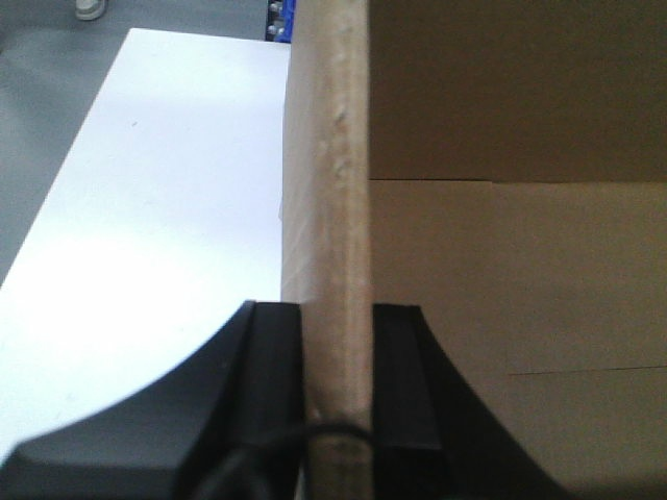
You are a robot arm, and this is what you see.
(1) Work out whether pixel x=105, y=102 or pixel x=641, y=207 is the more distant one.
Solution: pixel x=105, y=102
(2) Which of pixel x=314, y=227 and pixel x=616, y=340 is at the front, depth-wise?
Solution: pixel x=314, y=227
(3) am i right that pixel x=458, y=321 is further from camera than pixel x=208, y=399
(yes/no)
Solution: yes
(4) Work out how far pixel x=486, y=314 is from the camera's viewpoint. Give it in inches. Just the number.
Solution: 13.1
